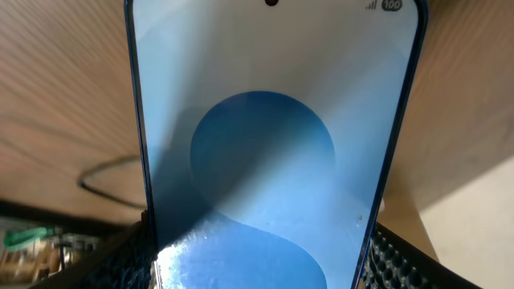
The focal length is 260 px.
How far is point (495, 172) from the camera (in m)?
0.502
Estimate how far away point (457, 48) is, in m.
0.187
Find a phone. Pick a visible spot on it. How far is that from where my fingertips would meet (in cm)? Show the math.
Where the fingertips would meet: at (256, 237), depth ~ 9.5 cm
Phone: at (271, 79), depth ~ 6.9 cm
Forward = object depth - fingertip depth = 6.9 - 9.5 = -2.6 cm
Right of the fingertips ~ 0.4 cm
Down from the fingertips ~ -5.1 cm
Distance = sqrt(forward**2 + right**2 + down**2) = sqrt((-2.6)**2 + 0.4**2 + (-5.1)**2) = 5.7 cm
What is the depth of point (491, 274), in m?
0.589
